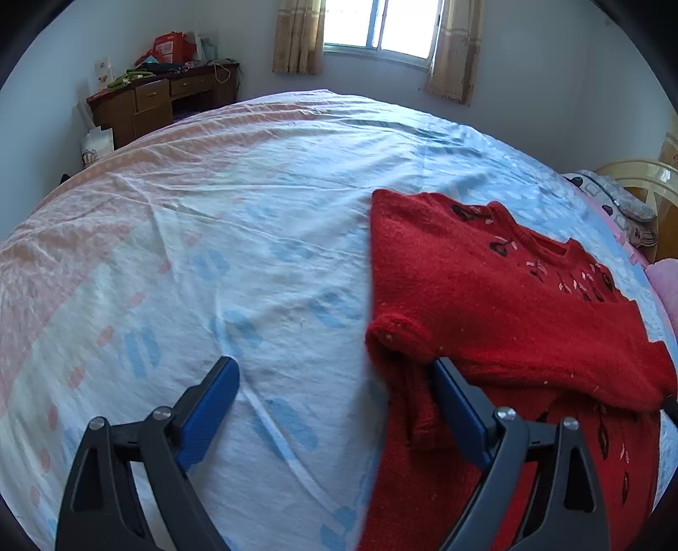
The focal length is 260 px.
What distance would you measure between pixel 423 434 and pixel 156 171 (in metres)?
0.344

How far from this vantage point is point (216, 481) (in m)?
0.074

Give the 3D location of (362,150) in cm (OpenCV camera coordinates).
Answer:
(4.4, -19.5, 32.7)

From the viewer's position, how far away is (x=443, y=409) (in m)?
0.092

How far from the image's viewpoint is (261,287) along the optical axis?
14.2 cm

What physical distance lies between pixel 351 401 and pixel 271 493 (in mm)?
53

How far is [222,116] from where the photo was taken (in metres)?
0.406

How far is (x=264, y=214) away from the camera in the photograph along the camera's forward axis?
19.2 cm

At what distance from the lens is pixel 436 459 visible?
0.086 m

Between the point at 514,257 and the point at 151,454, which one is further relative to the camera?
the point at 514,257

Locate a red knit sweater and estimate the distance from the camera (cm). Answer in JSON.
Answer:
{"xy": [500, 296], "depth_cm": 13.8}

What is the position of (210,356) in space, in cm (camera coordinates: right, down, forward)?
(-5.7, 3.2, 11.0)

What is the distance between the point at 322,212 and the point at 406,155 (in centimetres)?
22.4

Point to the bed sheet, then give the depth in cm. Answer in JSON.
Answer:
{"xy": [211, 254], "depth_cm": 15.5}

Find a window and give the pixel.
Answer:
(381, 25)

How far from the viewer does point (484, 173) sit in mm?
361

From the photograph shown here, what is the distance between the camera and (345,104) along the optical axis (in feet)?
2.209

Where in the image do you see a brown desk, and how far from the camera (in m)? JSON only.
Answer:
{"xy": [165, 101], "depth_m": 0.999}

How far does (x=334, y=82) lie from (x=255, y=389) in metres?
2.080

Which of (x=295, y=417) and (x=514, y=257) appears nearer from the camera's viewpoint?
(x=295, y=417)

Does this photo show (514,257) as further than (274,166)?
No
